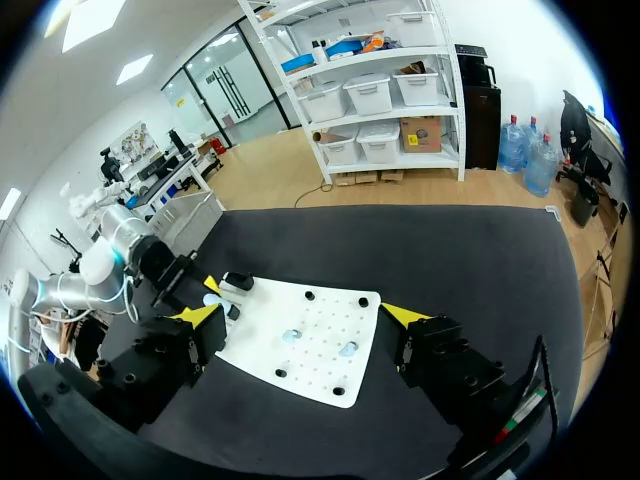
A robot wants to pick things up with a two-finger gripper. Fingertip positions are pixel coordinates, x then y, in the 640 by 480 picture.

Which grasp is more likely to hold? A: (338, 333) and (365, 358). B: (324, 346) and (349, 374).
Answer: A

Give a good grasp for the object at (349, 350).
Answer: [[345, 337], [356, 356]]

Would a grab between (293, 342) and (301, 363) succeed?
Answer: No

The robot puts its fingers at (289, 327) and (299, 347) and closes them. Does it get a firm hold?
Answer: Yes

